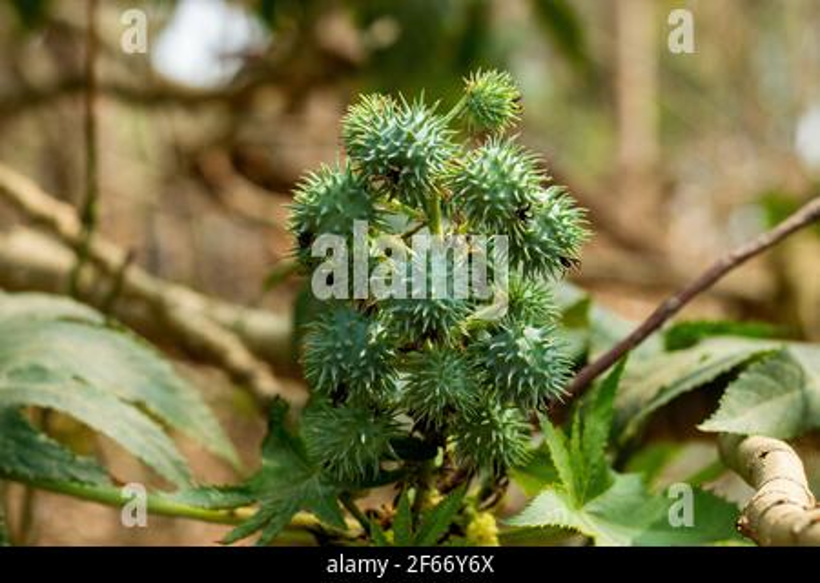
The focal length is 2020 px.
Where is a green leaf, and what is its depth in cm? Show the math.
Location: (631, 516)
Edges: (512, 518), (733, 521)
Size in the image = √((733 − 512)² + (521 − 518)²) = 221 px
Physical size ≈ 6.5 cm
Depth = focal length × physical size / size in the image = 2020 × 6.5 / 221 = 59.4 cm
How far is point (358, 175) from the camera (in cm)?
55.1
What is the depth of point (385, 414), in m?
0.563
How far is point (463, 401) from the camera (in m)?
0.547
